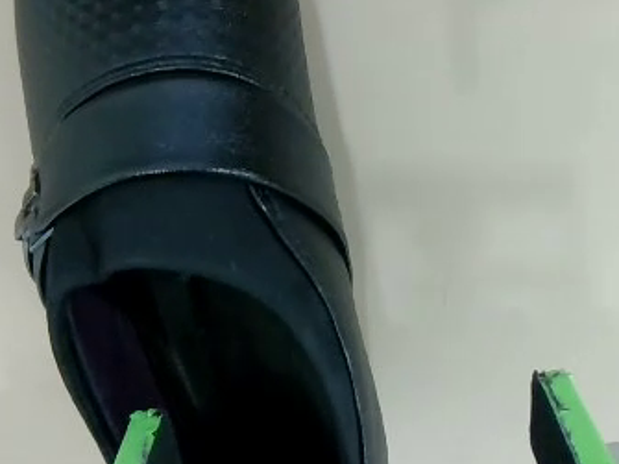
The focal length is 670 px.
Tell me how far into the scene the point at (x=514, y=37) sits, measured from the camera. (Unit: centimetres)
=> 18.7 cm.
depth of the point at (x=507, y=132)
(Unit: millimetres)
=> 196 mm.
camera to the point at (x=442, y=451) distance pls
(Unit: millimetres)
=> 235 mm.
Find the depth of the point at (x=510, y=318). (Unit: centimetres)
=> 21.4 cm.
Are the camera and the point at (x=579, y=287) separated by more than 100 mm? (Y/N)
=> Y.
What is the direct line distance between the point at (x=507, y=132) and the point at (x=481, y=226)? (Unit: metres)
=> 0.031 m.
